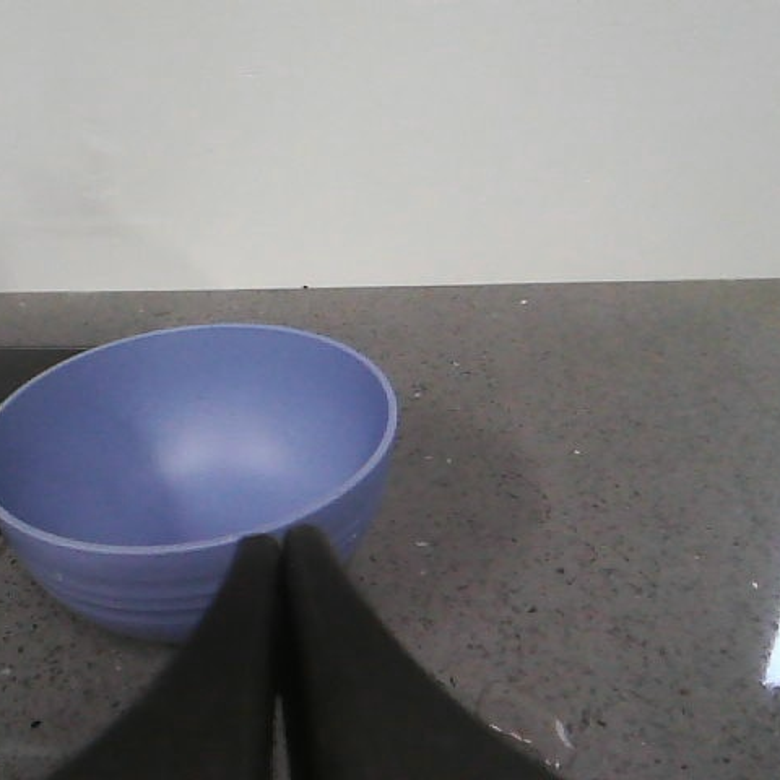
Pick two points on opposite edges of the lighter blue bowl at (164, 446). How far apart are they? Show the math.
True span: about 14.4 cm
Opposite edges: (15, 553), (380, 372)
Span in pixels = sqrt((380 - 15)^2 + (553 - 372)^2) = 407 px
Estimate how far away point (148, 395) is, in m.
0.351
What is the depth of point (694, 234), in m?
0.520
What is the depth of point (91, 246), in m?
0.586
